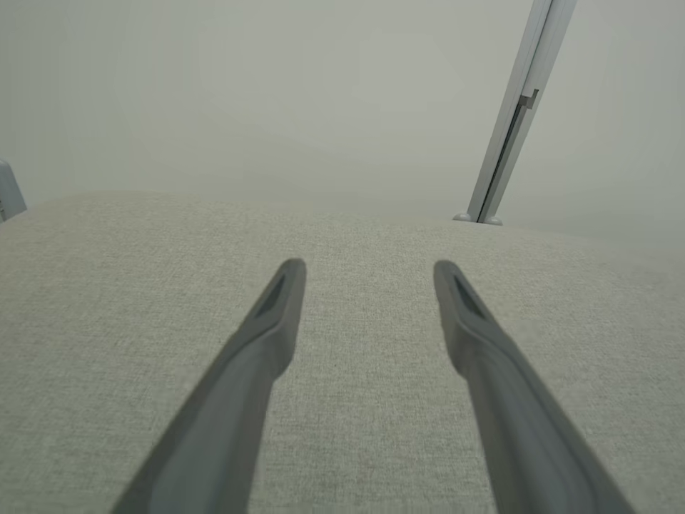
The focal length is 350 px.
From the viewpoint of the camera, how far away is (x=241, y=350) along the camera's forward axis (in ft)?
0.248

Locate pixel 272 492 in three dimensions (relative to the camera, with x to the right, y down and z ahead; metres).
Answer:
(-0.032, 0.108, 0.164)

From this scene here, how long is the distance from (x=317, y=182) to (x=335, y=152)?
7.5 cm

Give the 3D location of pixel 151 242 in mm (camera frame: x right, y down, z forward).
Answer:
(-172, -14, 333)

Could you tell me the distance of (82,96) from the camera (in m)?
0.680

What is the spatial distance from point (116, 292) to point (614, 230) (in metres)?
0.915

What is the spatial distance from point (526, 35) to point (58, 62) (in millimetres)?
836

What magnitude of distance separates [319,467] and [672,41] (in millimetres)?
838

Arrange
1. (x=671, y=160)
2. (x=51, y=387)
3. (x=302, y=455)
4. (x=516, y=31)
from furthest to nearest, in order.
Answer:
(x=671, y=160)
(x=516, y=31)
(x=51, y=387)
(x=302, y=455)

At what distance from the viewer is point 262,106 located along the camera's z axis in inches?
25.90

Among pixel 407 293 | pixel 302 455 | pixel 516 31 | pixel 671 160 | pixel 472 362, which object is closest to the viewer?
pixel 472 362

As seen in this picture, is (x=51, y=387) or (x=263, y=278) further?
(x=263, y=278)

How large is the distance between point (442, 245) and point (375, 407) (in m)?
0.210

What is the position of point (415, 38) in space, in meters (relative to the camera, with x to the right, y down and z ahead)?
(0.124, -0.374, 0.568)

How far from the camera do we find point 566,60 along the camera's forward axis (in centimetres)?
55.9

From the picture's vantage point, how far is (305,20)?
1.875 ft

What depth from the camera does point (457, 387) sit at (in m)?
0.213

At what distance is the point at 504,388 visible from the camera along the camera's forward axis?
0.064 meters

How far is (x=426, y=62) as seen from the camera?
58.7 cm

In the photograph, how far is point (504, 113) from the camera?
0.620 metres

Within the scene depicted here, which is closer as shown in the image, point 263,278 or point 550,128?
point 263,278

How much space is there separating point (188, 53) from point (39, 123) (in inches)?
14.09

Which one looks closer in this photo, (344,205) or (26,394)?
(26,394)
